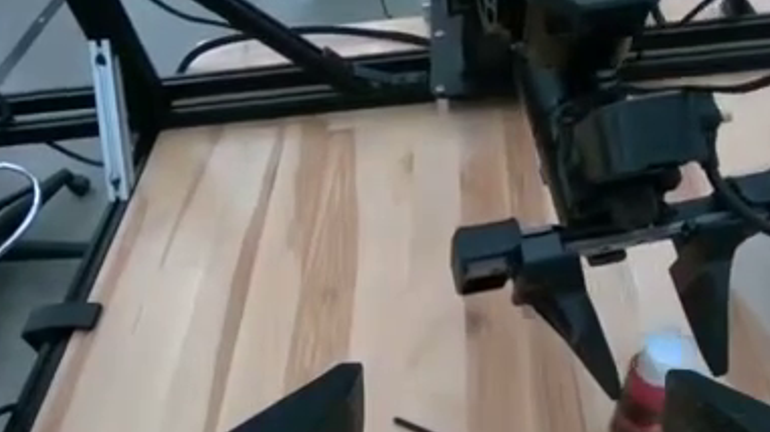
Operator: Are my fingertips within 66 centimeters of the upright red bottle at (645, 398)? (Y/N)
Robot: Y
